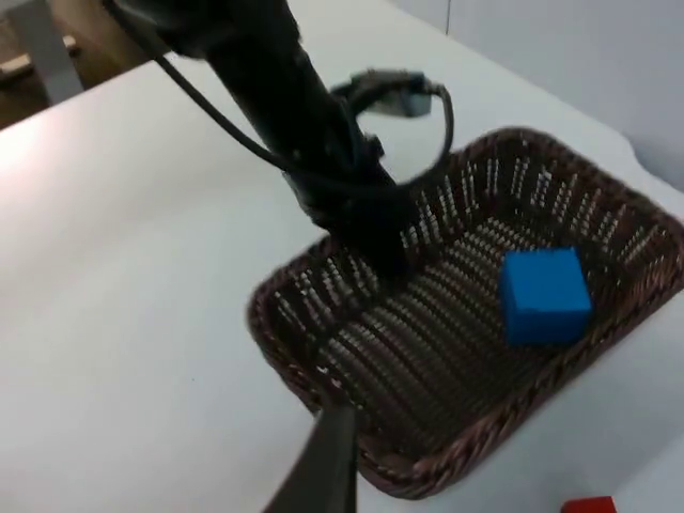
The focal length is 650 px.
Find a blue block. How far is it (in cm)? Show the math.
Pixel: (544, 296)
Edges: (542, 249), (549, 345)
Size in pixels = √((549 - 542)² + (345 - 249)²) = 96 px
Physical size ≈ 7.5 cm
Distance = focal length × physical size / size in pixels = 650 × 7.5 / 96 = 50.8 cm
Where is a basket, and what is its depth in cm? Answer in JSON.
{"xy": [309, 369], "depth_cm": 48.3}
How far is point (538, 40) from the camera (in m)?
0.71
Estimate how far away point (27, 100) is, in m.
2.04
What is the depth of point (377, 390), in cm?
50.8
